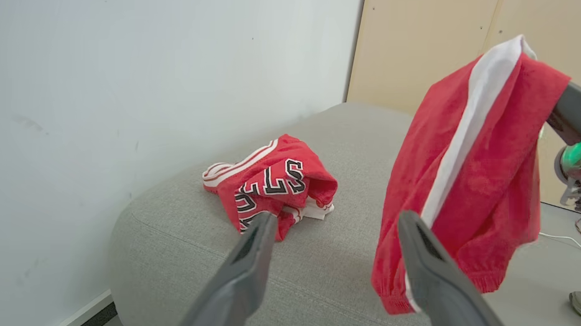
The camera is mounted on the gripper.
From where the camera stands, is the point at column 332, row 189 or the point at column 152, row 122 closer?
The point at column 332, row 189.
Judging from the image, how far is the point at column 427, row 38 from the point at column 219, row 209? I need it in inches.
52.5 inches.
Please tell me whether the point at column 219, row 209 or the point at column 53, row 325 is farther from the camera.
The point at column 53, row 325.
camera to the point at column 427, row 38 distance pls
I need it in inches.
54.1 inches.
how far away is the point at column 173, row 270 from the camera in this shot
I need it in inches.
16.6 inches.
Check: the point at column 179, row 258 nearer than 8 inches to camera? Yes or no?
No.
